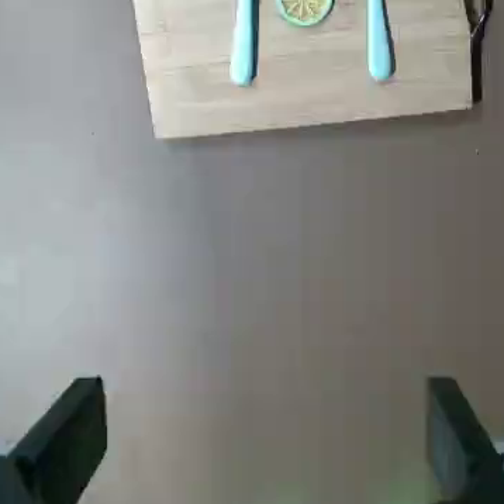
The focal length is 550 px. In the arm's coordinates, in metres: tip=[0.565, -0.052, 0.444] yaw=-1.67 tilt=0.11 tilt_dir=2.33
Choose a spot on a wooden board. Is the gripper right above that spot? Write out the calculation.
Wooden board: pixel (313, 79)
Going straight down, the gripper lands at: (324, 159)
Error right in the picture ~ -0.011 m
Error up in the picture ~ 0.084 m
Picture right, in the arm's axes = (cos(yaw), sin(yaw)) = (cos(-1.67), sin(-1.67)) = (-0.099, -0.995)
Picture up, in the arm's axes = (-sin(yaw), cos(yaw)) = (0.995, -0.099)
Move = error right * picture right + error up * picture up = -0.011 * (-0.099, -0.995) + 0.084 * (0.995, -0.099) = (0.085, 0.003) m
Target = tip + move = (0.565, -0.052) + (0.085, 0.003) = (0.650, -0.049) m
Length of the move = sqrt(0.085**2 + 0.003**2) = 0.085 m
Lined up (within 0.02 m)? 0.085 >= 0.02, so no
